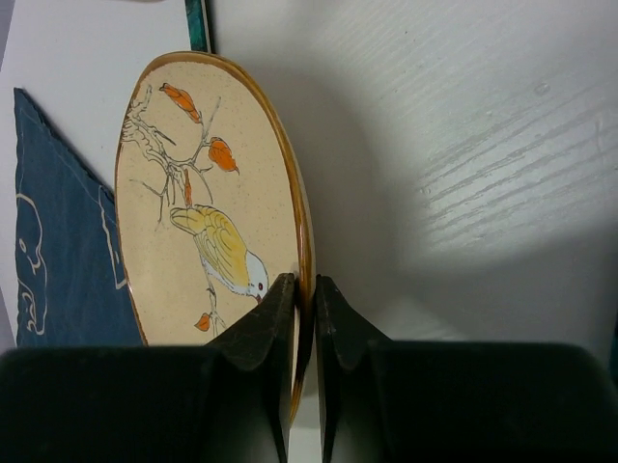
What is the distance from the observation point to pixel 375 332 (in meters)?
0.089

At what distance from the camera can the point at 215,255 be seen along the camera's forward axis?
197 mm

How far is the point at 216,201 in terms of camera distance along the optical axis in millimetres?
190

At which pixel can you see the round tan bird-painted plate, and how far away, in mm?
(203, 221), 202 mm

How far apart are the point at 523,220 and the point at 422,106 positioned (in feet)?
0.169

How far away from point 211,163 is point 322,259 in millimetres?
73

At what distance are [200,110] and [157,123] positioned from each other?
0.141 ft

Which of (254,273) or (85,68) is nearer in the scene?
(254,273)

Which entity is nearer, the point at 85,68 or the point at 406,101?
the point at 406,101

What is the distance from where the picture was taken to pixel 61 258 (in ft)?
1.389

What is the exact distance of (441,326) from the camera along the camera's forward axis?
0.459 feet

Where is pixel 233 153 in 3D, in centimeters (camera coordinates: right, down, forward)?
(-3.3, -3.5, 17.4)

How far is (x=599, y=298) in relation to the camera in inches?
4.23

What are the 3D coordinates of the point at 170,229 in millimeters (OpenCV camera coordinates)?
(-82, -1, 229)

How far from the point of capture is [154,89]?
0.656ft

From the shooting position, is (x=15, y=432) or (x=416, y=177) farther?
(x=416, y=177)

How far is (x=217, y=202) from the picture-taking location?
0.189 metres

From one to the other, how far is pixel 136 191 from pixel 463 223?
0.655 ft
